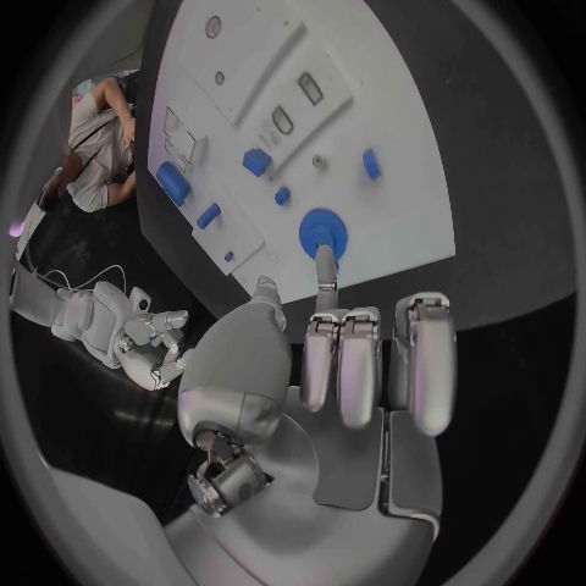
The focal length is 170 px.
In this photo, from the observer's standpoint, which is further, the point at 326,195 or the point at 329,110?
the point at 326,195

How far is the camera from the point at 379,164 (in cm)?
11.6

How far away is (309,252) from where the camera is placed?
0.630 feet

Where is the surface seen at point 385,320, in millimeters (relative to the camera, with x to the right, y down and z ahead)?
(135, 32, 232)

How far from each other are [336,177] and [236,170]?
119 mm

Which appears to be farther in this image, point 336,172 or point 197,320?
point 197,320

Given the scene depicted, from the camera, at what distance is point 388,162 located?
112mm

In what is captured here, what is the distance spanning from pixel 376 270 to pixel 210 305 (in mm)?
506

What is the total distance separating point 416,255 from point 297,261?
152 mm

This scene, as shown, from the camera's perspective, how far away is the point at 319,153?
13.2 cm

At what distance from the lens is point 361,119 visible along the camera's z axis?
99 millimetres

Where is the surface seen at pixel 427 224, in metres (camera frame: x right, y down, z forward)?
(0.127, -0.054, 0.126)

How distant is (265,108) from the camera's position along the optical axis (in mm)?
112

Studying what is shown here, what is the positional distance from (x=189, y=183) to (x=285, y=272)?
0.638 feet

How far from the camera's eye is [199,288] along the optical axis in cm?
47.3

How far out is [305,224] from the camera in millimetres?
177

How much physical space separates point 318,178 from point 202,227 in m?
0.153

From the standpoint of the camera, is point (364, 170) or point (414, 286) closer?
point (364, 170)

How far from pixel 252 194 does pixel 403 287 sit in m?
0.209

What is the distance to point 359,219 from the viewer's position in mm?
157

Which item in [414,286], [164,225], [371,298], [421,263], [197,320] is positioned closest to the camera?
[421,263]

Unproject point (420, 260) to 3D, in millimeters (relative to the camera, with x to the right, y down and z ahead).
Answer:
(136, -30, 152)

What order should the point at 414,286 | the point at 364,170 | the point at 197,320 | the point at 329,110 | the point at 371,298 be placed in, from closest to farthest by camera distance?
the point at 329,110 → the point at 364,170 → the point at 414,286 → the point at 371,298 → the point at 197,320
